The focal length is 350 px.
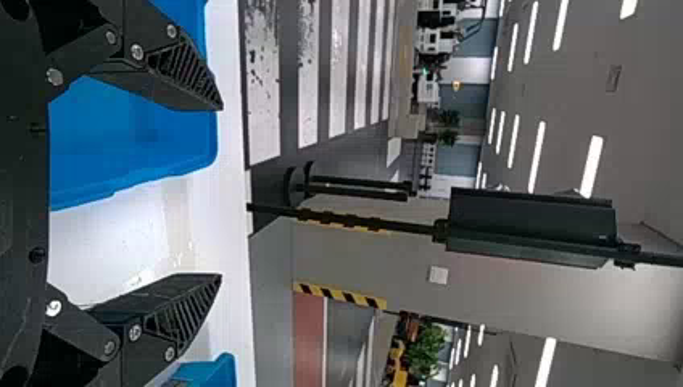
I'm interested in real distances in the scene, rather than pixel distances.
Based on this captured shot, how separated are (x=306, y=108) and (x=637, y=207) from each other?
2844mm

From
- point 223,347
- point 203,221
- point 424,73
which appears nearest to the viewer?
point 203,221

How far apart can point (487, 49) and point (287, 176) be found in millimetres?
11629

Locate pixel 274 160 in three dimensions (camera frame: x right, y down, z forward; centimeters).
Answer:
(-46.6, -22.0, 241.9)

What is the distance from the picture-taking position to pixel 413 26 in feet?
23.860

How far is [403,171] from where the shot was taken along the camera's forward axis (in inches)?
390.21

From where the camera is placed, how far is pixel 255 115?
83.05 inches

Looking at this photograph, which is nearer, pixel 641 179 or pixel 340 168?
pixel 641 179

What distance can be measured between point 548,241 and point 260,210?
1.440 m

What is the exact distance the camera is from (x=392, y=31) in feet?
19.840

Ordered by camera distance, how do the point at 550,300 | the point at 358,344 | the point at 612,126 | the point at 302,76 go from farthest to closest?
the point at 358,344, the point at 612,126, the point at 302,76, the point at 550,300

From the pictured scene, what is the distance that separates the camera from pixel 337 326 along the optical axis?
4.549 m

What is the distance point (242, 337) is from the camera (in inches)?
28.72

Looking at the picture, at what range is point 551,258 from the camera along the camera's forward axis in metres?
1.678

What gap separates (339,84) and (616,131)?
276.0cm

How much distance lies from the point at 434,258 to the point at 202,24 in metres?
2.363

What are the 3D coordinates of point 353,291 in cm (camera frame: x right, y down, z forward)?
(9.3, 78.8, 277.7)

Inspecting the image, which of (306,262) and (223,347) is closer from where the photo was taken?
(223,347)

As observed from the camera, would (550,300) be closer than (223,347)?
No

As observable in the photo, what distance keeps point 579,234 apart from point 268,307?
199.7 centimetres

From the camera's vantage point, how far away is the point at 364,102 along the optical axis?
467.4 centimetres

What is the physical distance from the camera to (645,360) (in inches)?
102.72

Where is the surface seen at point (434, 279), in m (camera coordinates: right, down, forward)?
(0.675, 0.642, 2.551)
